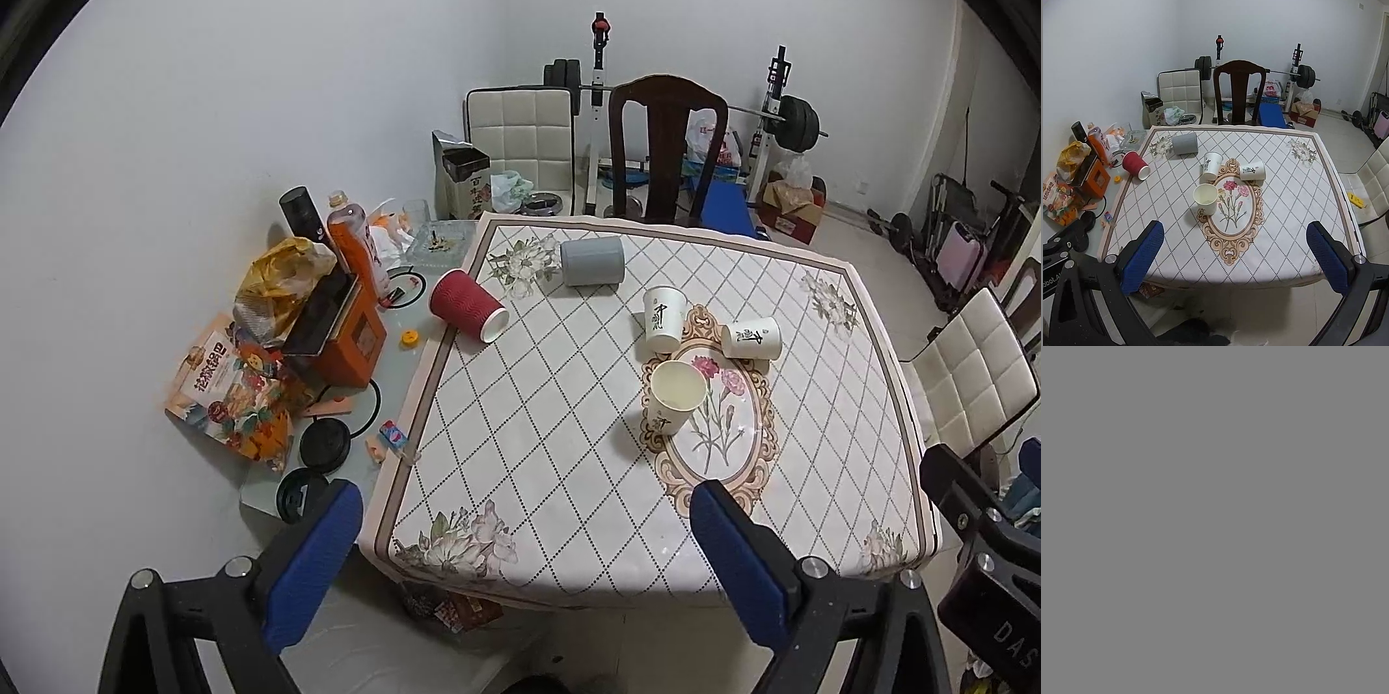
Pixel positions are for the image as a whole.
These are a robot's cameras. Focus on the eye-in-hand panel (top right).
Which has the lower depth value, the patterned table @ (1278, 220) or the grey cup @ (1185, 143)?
The patterned table is closer to the camera.
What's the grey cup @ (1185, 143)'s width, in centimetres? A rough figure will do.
I'd say 10 cm.
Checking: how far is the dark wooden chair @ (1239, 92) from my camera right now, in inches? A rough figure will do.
Roughly 51 in from the viewpoint.
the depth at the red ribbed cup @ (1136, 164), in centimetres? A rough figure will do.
The red ribbed cup @ (1136, 164) sits about 58 cm away.
